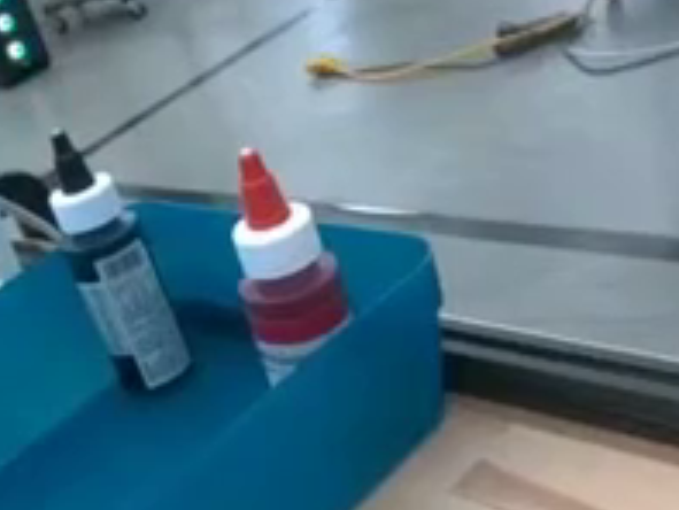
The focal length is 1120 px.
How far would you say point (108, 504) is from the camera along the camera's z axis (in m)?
0.425

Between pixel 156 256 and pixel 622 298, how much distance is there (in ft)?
5.496

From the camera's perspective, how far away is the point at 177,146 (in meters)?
3.383

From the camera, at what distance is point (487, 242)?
2411mm

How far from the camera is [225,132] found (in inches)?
132.14

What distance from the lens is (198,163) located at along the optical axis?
3223 millimetres

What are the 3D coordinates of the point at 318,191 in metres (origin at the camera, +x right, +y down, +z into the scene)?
(-0.060, -0.154, 2.870)

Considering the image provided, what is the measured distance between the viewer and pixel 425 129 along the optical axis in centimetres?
301.7

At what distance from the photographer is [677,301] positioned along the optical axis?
203.2 cm

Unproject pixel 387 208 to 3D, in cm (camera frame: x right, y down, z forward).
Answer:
(10.4, -10.2, 267.0)

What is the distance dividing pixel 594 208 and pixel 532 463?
209.1 centimetres

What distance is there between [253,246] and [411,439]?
0.094m

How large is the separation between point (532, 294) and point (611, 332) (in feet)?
0.722

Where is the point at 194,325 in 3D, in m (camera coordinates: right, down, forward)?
(-0.070, 0.034, 0.531)

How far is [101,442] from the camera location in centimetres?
46.8

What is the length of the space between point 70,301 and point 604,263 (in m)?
1.831

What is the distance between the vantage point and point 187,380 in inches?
19.37

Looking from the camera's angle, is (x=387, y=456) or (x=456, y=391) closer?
(x=387, y=456)

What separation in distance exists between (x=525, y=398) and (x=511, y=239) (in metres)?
2.008
